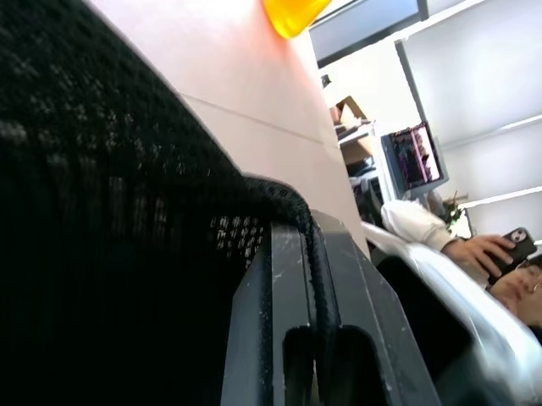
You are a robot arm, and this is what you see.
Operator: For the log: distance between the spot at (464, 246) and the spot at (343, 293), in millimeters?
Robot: 964 millimeters.
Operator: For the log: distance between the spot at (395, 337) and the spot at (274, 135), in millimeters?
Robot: 374 millimeters.
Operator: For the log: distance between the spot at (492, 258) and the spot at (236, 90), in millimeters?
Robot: 798 millimeters.
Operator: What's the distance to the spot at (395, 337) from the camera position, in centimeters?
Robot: 6 centimeters.
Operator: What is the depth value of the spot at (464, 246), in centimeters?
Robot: 88 centimeters.
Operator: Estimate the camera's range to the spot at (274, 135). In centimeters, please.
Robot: 41 centimeters.
